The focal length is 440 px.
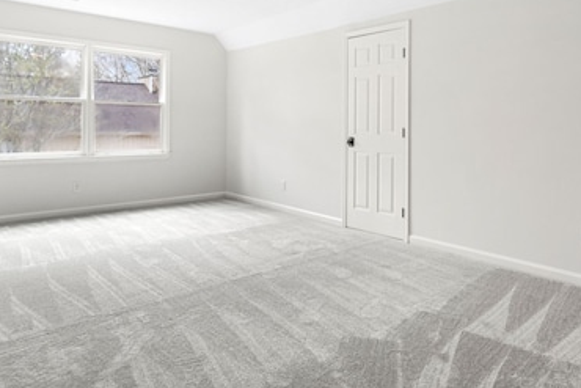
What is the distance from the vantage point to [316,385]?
6.82 ft

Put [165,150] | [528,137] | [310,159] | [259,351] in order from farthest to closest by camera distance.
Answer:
[165,150], [310,159], [528,137], [259,351]

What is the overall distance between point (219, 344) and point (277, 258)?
1.52 metres

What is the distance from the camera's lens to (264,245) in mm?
4401

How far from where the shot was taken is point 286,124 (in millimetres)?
5869

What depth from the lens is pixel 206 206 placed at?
6508 millimetres

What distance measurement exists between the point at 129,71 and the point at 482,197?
504 cm

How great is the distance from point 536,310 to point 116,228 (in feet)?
14.2

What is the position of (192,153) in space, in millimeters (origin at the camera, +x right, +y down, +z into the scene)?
(-1448, -654, 6900)

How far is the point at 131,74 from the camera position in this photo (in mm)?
6336

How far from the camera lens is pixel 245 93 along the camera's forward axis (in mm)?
6592

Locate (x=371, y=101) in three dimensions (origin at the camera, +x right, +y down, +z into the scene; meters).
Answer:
(0.88, -1.01, 4.57)

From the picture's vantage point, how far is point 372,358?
2.27 metres

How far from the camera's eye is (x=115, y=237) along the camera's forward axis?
15.9ft

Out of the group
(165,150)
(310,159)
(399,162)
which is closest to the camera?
(399,162)

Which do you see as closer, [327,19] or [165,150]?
[327,19]

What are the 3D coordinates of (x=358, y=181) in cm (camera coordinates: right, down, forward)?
(78, -15, 486)

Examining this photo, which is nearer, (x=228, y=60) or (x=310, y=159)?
(x=310, y=159)

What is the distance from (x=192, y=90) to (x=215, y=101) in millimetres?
403

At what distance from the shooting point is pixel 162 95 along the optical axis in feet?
21.6

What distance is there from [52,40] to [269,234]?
12.0ft

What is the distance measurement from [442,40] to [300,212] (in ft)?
9.39
